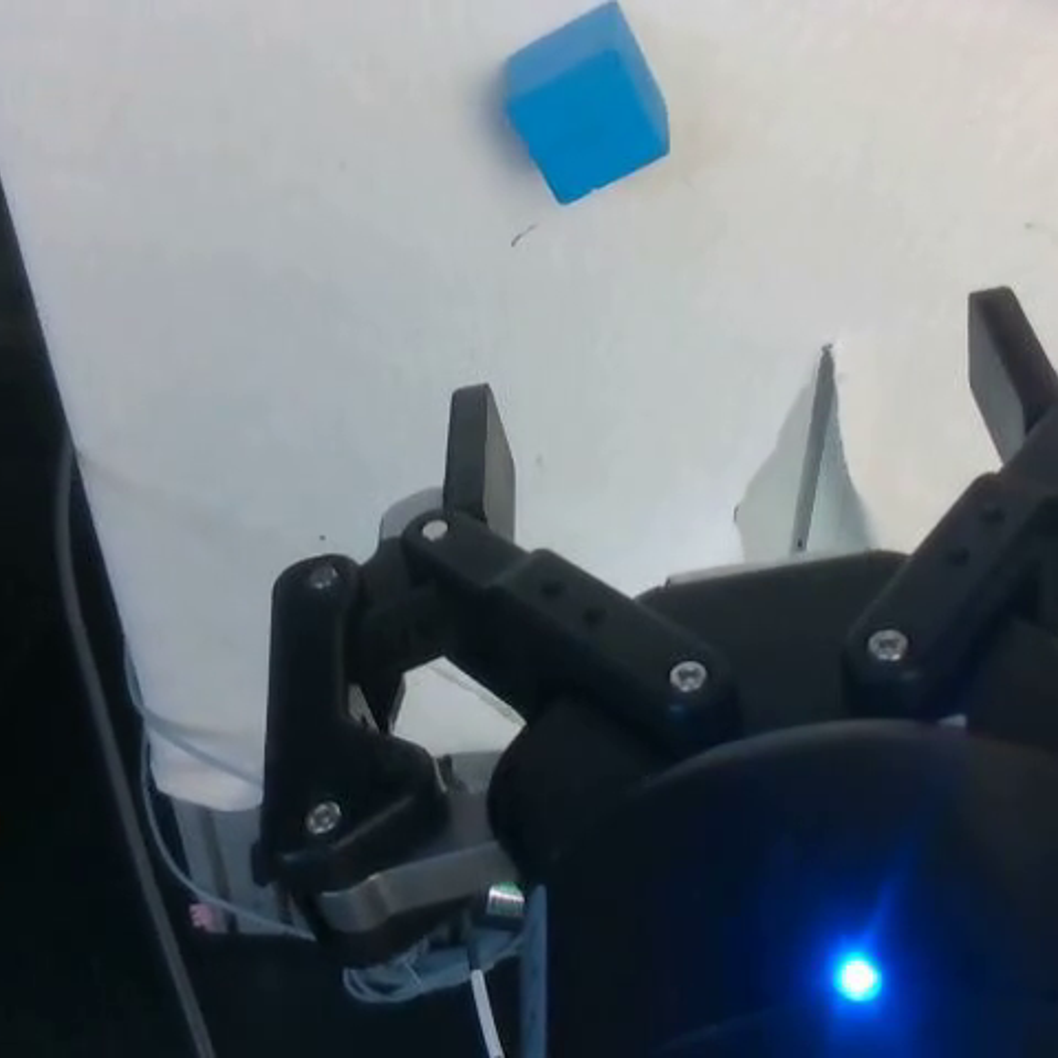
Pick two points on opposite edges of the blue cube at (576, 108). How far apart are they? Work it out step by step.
Actual span ≈ 5.5 cm
Endpoints: (523, 135), (649, 72)
Apparent span = √((649 - 523)² + (135 - 72)²) = 141 px
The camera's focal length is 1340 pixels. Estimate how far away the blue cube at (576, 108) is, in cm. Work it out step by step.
Distance from the camera = focal length × actual span / apparent span = 1340 × 5.5 / 141 = 52.3 cm
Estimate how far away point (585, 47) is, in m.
0.517
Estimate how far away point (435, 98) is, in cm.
57.2
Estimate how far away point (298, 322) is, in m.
0.647
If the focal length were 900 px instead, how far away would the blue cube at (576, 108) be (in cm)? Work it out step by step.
Distance from the camera = focal length × actual span / apparent span = 900 × 5.5 / 141 = 35.1 cm
